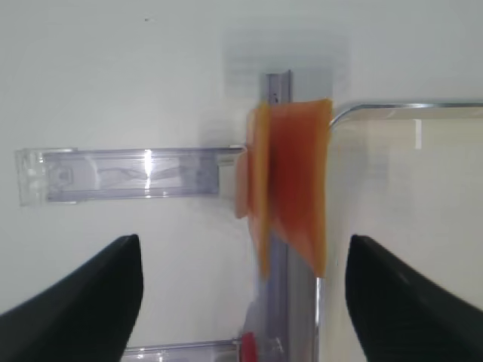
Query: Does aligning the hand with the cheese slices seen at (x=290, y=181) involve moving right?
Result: yep
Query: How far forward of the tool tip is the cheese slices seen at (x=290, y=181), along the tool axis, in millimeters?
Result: 84 mm.
